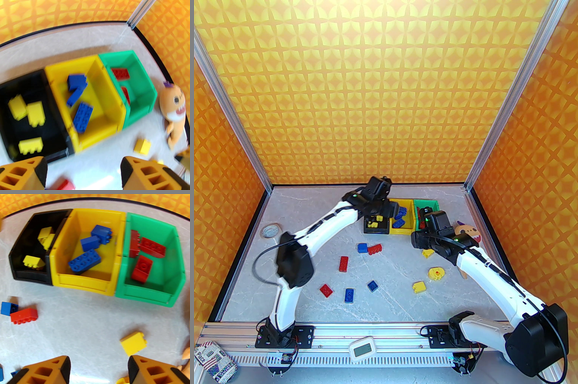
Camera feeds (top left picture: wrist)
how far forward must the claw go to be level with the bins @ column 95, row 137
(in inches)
Around 4.8 in to go.
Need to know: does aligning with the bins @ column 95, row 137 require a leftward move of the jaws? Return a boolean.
false
